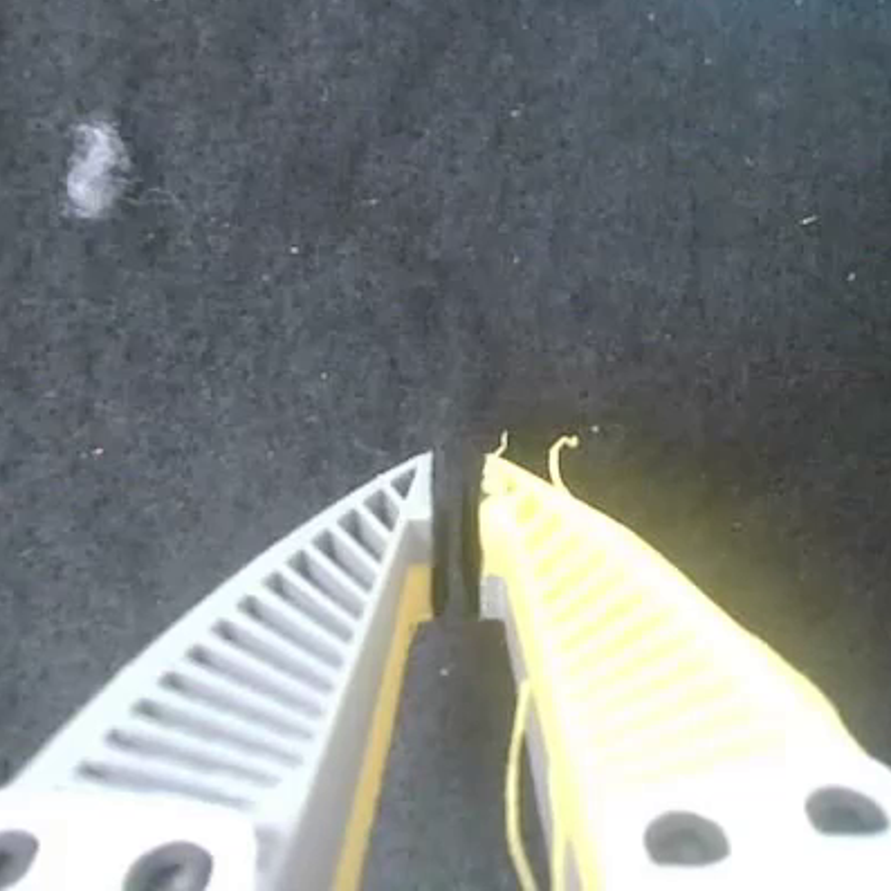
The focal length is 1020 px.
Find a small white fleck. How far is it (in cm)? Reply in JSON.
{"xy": [95, 164], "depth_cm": 15.2}
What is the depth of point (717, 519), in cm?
14.4
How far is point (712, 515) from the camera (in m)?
0.144
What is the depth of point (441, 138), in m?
0.150
